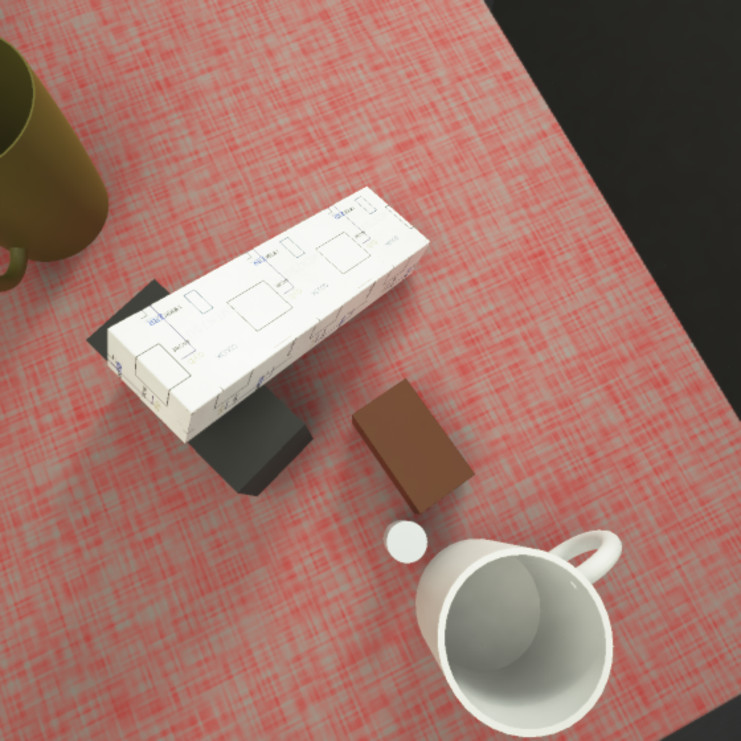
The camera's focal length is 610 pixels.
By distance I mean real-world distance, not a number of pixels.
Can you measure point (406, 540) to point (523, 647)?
roughly 10.6cm
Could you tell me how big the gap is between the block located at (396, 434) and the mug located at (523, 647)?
roughly 2.8cm
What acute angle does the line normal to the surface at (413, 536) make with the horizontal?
roughly 90 deg
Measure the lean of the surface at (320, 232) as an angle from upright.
roughly 62 deg
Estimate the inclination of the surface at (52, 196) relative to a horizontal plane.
roughly 87 deg
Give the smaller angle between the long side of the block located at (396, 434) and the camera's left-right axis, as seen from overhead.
roughly 55 deg
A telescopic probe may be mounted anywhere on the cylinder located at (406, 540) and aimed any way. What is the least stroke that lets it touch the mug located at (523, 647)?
roughly 1.2cm
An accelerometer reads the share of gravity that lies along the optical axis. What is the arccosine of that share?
roughly 13 deg
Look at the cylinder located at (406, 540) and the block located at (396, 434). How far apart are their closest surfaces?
roughly 0.6cm
